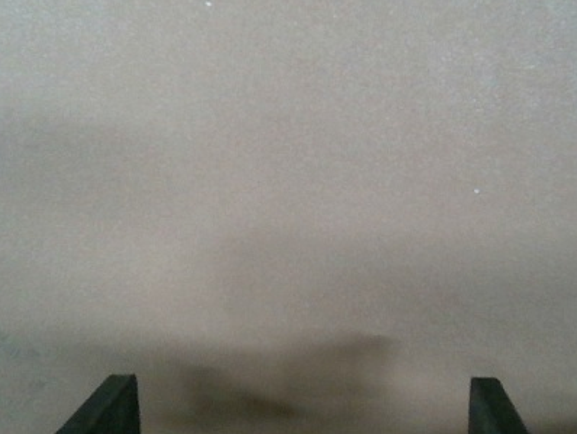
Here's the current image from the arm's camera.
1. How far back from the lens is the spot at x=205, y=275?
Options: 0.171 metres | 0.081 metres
0.171 metres
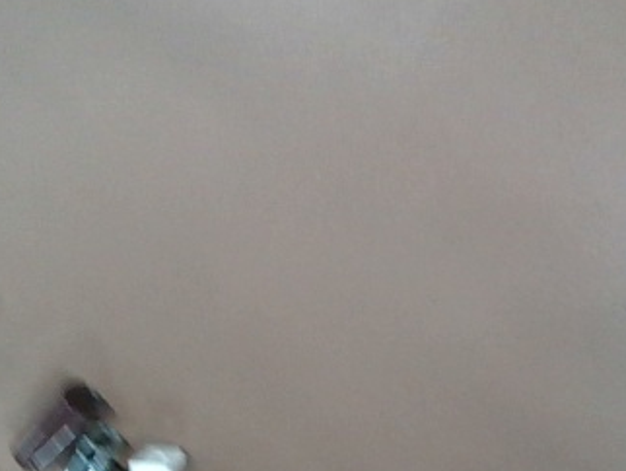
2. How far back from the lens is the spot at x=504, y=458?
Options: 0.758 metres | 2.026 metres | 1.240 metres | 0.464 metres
0.464 metres
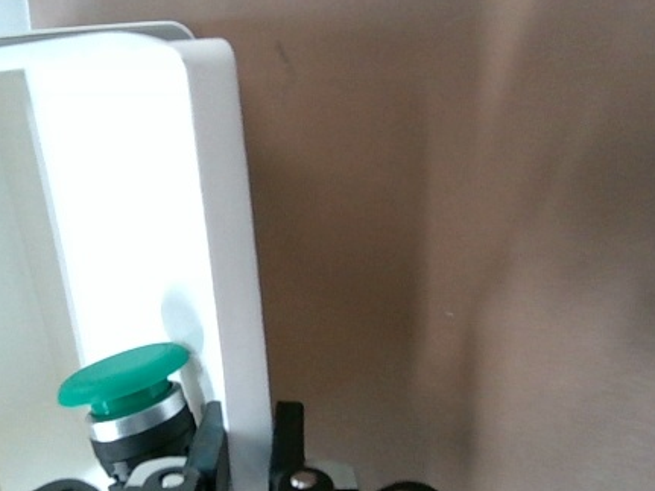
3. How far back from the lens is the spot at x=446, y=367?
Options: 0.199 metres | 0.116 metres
0.199 metres
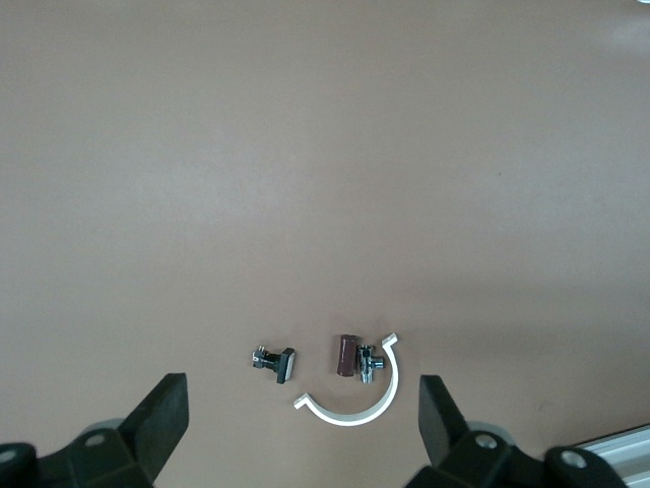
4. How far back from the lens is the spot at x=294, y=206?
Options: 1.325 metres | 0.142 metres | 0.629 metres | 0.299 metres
0.629 metres
